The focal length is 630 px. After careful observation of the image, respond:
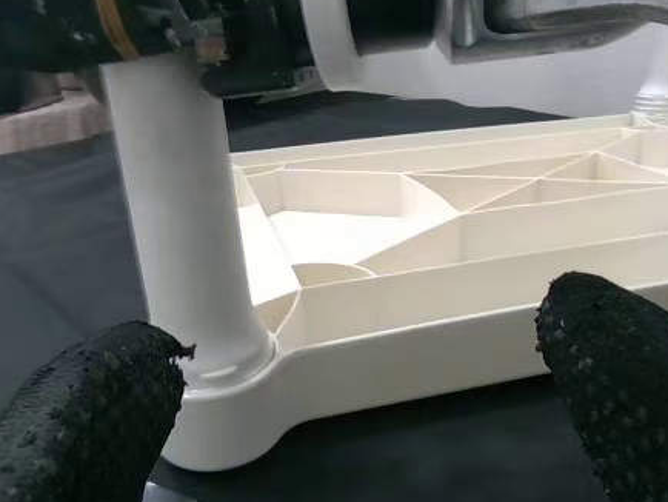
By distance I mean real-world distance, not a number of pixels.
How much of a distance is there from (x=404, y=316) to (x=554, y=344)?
0.152 meters

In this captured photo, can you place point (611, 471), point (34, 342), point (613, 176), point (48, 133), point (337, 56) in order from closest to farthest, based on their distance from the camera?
point (611, 471)
point (337, 56)
point (34, 342)
point (613, 176)
point (48, 133)

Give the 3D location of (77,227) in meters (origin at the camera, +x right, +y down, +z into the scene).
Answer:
(-0.179, -0.017, 0.436)

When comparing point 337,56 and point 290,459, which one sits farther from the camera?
point 290,459

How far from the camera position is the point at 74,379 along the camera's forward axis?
0.230 ft

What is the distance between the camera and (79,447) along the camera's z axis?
6.4 centimetres

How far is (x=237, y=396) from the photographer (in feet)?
0.645

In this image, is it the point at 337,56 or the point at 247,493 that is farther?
the point at 247,493

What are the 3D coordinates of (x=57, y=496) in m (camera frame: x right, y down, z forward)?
(-0.027, 0.024, 0.059)

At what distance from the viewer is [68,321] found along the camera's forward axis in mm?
307

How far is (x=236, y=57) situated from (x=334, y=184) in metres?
0.262

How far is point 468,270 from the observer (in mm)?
244

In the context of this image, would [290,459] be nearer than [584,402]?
No

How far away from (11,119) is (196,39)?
2.980 feet

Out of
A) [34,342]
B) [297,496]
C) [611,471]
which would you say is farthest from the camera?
[34,342]

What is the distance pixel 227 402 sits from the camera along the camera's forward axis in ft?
0.642

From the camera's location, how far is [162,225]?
0.177 metres

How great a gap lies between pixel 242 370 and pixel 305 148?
27.2 cm

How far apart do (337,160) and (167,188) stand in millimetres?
271

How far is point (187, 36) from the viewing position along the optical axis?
14.9 cm

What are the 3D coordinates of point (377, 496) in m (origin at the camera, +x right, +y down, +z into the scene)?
(0.014, 0.077, 0.192)

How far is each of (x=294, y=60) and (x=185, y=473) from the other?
0.137m

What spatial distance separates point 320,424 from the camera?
22.6 cm
